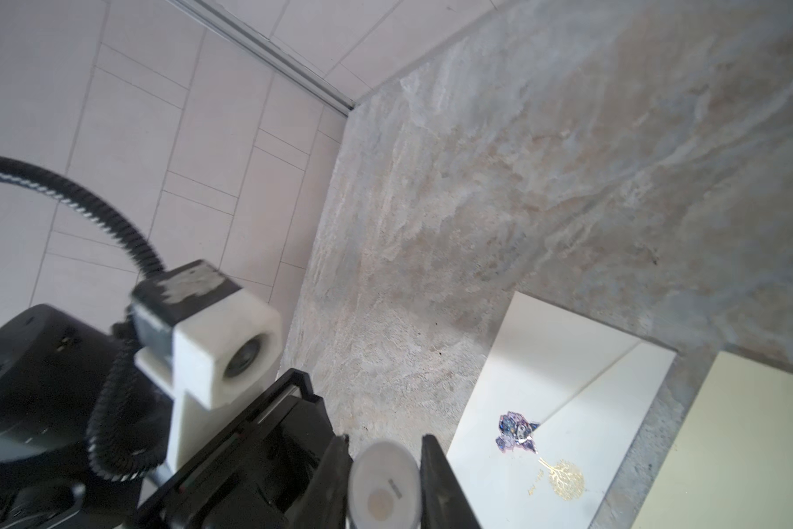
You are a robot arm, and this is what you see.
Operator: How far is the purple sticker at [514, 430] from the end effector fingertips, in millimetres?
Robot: 199 mm
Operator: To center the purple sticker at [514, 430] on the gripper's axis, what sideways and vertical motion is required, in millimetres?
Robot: right by 116 mm, down by 123 mm
